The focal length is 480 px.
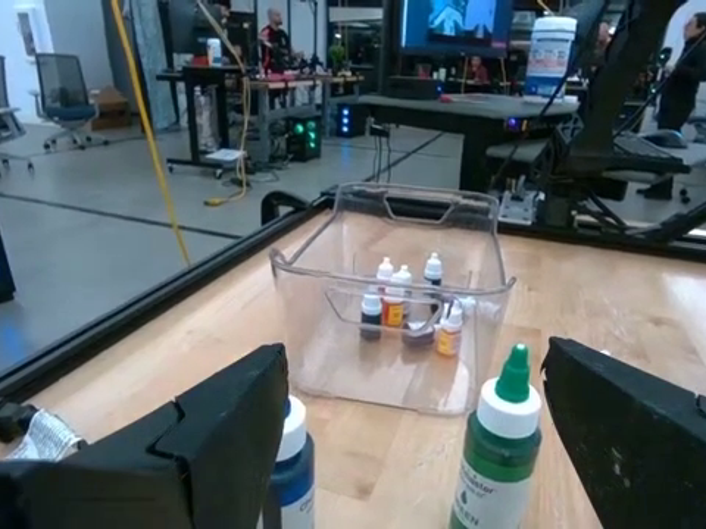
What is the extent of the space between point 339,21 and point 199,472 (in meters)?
4.459

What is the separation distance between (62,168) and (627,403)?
4611 millimetres

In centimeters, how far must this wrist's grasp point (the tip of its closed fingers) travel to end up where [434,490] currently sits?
21.5

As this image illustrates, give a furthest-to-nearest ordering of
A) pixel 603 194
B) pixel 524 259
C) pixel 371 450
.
pixel 603 194 → pixel 524 259 → pixel 371 450

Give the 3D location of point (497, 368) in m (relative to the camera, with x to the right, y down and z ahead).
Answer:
(0.125, 0.089, 0.404)

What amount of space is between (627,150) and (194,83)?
3244 mm

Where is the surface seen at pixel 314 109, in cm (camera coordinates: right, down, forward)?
(-32.0, -128.3, 396.7)

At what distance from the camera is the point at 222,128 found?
3597mm

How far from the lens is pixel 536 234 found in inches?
28.35

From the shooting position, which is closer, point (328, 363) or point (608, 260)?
point (328, 363)

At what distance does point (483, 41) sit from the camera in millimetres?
1297

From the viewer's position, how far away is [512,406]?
207mm

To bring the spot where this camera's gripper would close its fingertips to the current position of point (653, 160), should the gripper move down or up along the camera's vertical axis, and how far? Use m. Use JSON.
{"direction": "up", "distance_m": 0.212}

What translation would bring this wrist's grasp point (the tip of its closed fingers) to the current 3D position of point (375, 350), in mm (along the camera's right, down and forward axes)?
(3, 43, 239)

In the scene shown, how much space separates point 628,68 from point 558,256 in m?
0.247

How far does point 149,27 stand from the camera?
358.2cm

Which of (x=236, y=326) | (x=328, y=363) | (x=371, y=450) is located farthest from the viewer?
(x=236, y=326)

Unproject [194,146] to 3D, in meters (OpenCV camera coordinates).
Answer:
(-1.169, -0.876, 3.568)

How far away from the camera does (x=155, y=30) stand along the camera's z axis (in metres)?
3.596

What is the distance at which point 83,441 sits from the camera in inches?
10.80

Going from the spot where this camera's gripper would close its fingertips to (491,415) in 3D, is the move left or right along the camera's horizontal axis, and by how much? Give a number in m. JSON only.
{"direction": "right", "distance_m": 0.048}

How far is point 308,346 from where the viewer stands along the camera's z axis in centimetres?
36.0

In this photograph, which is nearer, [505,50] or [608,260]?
[608,260]

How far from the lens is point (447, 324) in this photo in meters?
0.320

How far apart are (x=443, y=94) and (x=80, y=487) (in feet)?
4.419

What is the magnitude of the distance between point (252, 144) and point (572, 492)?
11.862 feet

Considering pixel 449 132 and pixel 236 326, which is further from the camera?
pixel 449 132
